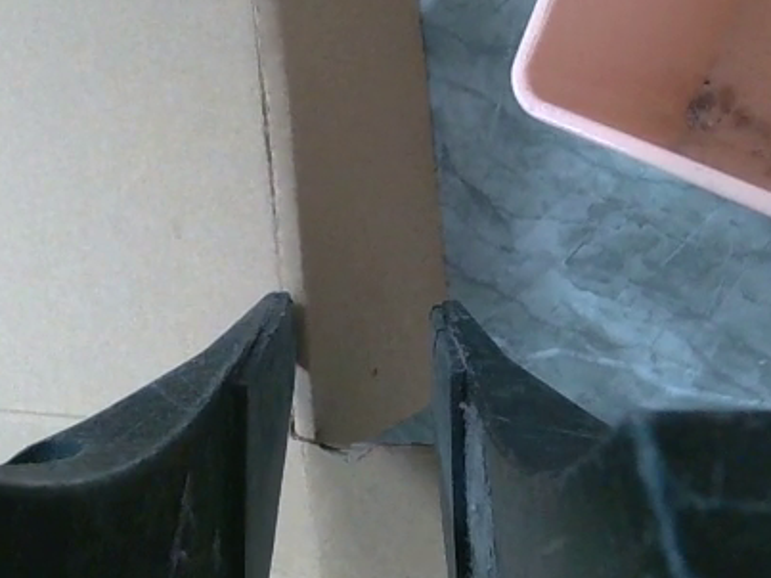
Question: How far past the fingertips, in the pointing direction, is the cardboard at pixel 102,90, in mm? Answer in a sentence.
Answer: To be level with the cardboard at pixel 102,90, the gripper must still advance 53 mm.

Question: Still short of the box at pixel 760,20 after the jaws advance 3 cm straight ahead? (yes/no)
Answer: Yes

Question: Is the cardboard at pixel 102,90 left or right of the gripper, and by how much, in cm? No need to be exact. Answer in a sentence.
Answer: I need to move sideways to line up with the cardboard at pixel 102,90, and the move is 7 cm to the left.

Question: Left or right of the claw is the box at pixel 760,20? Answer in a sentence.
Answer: To reach the box at pixel 760,20, the hand has to go right.

